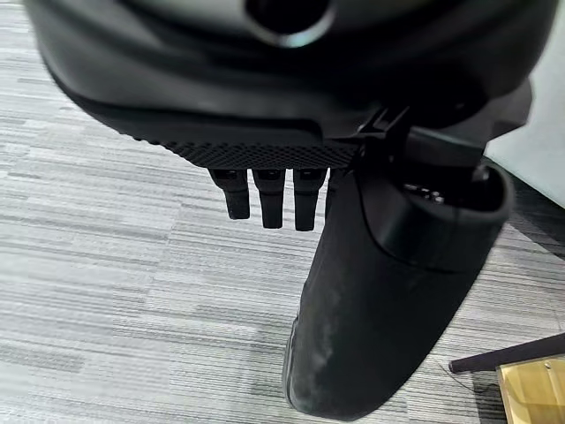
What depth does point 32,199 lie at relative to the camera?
618 mm

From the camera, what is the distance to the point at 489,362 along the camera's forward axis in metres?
0.465

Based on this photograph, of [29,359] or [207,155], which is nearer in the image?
[207,155]

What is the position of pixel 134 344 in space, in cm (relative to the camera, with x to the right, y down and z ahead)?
(-29.2, 22.6, 49.3)

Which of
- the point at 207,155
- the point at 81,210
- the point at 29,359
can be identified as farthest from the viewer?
the point at 81,210

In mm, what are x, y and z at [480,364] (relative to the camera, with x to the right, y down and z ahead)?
(331, 258, 482)

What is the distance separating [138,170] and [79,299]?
1.041ft

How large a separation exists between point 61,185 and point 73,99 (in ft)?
2.492

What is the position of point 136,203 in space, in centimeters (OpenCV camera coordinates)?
(-37.0, -3.8, 63.4)

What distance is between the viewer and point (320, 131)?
0.068 m

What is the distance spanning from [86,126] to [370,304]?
3.004 feet

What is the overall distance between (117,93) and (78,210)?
708mm

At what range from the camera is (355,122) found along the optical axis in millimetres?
61

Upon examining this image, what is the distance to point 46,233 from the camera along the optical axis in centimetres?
58.0

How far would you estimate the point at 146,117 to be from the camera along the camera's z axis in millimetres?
68

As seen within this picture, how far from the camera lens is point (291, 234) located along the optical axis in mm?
625

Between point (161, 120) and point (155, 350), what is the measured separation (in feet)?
1.781

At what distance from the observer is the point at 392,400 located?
1.579ft

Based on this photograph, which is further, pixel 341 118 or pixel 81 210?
pixel 81 210

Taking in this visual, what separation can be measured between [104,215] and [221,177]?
2.017 feet

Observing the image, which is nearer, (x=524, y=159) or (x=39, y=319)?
(x=39, y=319)

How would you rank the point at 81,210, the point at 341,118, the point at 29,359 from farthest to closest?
the point at 81,210, the point at 29,359, the point at 341,118

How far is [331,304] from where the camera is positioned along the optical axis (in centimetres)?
8.9
